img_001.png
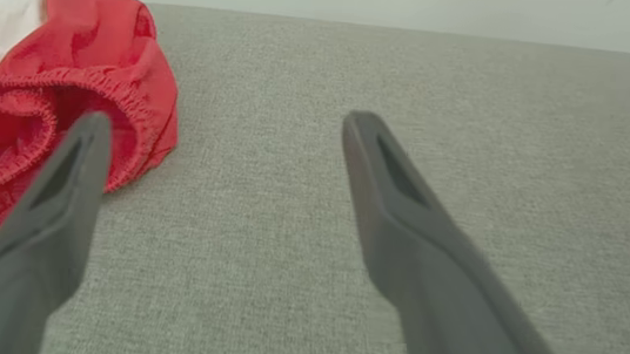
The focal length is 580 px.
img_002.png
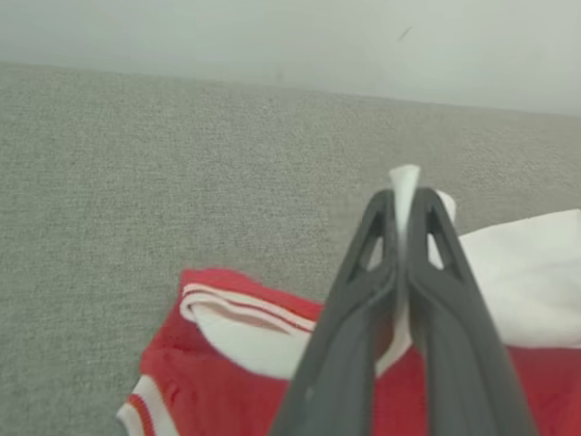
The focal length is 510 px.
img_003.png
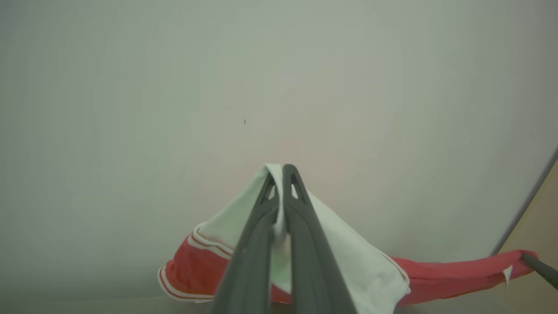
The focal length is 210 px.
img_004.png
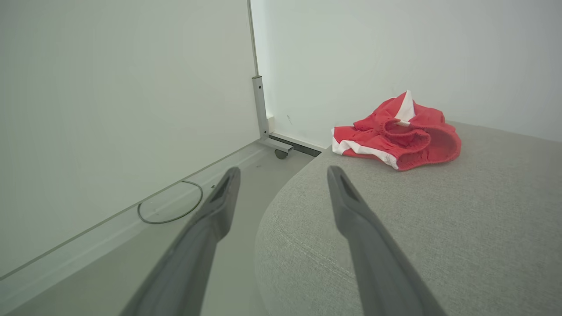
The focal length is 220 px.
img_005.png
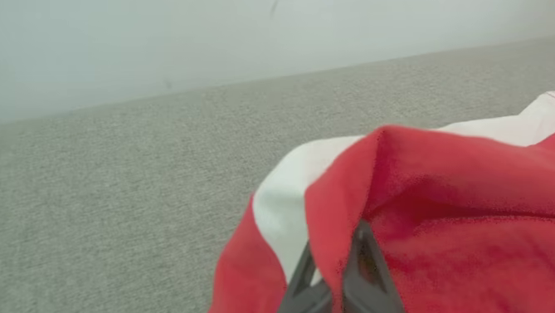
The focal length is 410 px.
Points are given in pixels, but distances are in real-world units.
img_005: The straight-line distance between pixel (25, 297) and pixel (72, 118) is 15 cm.
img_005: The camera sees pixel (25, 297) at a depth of 16 cm.
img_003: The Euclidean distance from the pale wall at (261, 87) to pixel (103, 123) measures 24 cm.
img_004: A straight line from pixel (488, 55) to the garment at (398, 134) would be 45 cm long.
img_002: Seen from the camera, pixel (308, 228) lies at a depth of 25 cm.
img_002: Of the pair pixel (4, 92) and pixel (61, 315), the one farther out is pixel (4, 92).
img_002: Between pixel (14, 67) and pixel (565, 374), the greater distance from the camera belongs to pixel (14, 67).
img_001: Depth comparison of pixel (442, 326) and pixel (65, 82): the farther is pixel (65, 82).
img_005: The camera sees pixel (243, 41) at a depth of 47 cm.
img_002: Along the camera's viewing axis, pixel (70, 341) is 19 cm out.
